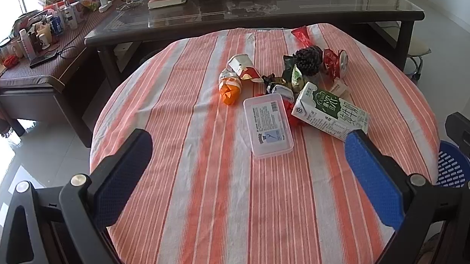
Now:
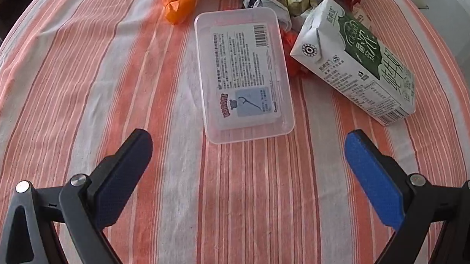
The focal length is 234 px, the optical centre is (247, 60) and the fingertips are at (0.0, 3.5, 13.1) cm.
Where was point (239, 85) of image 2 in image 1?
[266, 129]
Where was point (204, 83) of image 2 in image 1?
[250, 130]
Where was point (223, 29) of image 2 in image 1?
[256, 105]
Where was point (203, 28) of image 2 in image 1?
[247, 106]
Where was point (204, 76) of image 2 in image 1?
[250, 129]
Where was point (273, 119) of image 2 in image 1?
[283, 143]
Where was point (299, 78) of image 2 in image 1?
[300, 126]
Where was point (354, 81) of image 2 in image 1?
[325, 122]
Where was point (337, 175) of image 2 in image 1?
[323, 171]
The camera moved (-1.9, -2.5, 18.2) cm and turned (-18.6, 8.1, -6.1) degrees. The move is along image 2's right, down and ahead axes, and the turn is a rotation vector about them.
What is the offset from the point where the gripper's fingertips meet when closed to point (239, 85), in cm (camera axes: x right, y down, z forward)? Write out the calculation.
In image 1: (266, 129)
Lens distortion: too large to triangulate
Estimated depth ~ 14.6 cm
Right of the camera = (x - centre x) * depth / focal length = (239 - 247) * 14.6 / 234 = -0.5 cm
Down from the camera = (y - centre y) * depth / focal length = (85 - 60) * 14.6 / 234 = 1.6 cm
Offset = (right, down, depth) - fingertips = (-0.5, 1.6, 14.6) - (0.0, 3.5, 13.1) = (-0.5, -1.9, 1.5) cm
Is that point where the fingertips would close? no
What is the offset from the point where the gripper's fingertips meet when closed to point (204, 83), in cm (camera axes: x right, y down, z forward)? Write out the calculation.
In image 1: (250, 130)
Lens distortion: too large to triangulate
Estimated depth ~ 14.4 cm
Right of the camera = (x - centre x) * depth / focal length = (204 - 247) * 14.4 / 234 = -2.6 cm
Down from the camera = (y - centre y) * depth / focal length = (83 - 60) * 14.4 / 234 = 1.4 cm
Offset = (right, down, depth) - fingertips = (-2.6, 1.4, 14.4) - (0.0, 3.5, 13.1) = (-2.6, -2.1, 1.3) cm
Is that point where the fingertips would close? no
